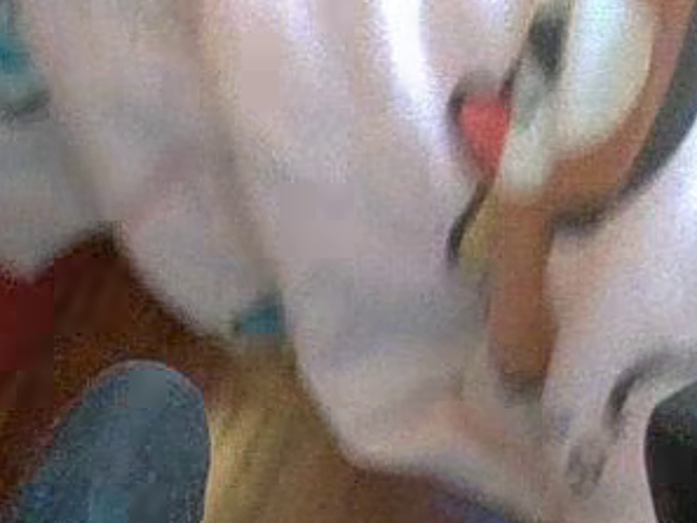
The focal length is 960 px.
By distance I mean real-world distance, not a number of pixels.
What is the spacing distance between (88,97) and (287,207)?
79mm

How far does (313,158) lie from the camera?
0.30m

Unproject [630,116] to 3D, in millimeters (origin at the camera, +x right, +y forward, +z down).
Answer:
(74, 254, -38)

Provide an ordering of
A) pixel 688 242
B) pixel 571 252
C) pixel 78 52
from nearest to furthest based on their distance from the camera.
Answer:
pixel 688 242, pixel 571 252, pixel 78 52

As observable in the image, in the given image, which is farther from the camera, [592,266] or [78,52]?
[78,52]

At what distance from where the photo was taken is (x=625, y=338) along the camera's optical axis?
25.6cm

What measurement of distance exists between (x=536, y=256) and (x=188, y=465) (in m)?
0.21

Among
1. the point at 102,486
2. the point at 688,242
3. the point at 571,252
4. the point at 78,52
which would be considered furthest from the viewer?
the point at 78,52

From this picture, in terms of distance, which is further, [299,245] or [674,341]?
[299,245]

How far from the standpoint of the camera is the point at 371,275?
326 mm

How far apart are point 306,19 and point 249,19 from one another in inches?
0.70

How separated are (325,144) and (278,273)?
0.08m

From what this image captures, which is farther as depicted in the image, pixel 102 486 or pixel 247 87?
pixel 247 87

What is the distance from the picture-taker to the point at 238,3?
0.28 metres

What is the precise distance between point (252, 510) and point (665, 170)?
48.1cm

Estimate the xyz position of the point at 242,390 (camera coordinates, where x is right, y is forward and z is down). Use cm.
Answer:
(-7.5, 67.4, 9.2)

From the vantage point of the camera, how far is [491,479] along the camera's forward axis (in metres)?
0.38

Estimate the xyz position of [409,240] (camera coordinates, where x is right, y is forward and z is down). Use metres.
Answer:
(0.019, 0.303, -0.006)

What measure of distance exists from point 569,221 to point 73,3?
0.543 feet

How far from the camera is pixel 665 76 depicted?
0.24 meters

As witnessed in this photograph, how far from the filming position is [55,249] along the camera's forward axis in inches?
17.96

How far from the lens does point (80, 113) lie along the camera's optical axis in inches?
13.50

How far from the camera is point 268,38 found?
0.911 feet
